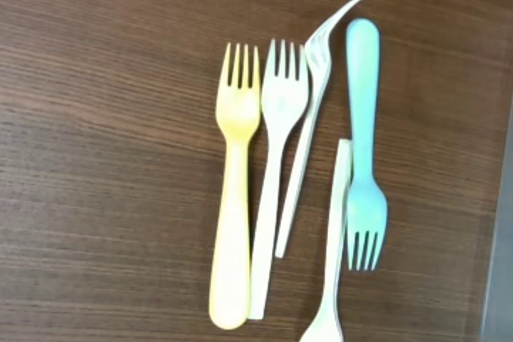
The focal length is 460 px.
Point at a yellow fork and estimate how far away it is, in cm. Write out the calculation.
Location: (238, 93)
Edge pixels: (230, 328), (240, 53)
Span in pixels = sqrt((240 - 230)^2 + (328 - 53)^2) = 275 px
Real span ≈ 16.0 cm
Depth = focal length * real span / span in pixels = 460 * 16.0 / 275 = 26.8 cm
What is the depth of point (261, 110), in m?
0.272
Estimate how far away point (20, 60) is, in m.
0.245
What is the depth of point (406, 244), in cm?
29.0
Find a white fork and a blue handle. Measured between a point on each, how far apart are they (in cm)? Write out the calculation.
White fork: pixel (285, 83), depth ≈ 26.7 cm
Blue handle: pixel (362, 44), depth ≈ 29.1 cm
Gap across the image ≈ 5.6 cm
Depth gap = 29.1 - 26.7 = 2.4 cm
Distance = sqrt(gap across the image^2 + depth gap^2) = sqrt(5.6^2 + 2.4^2) = 6.1 cm
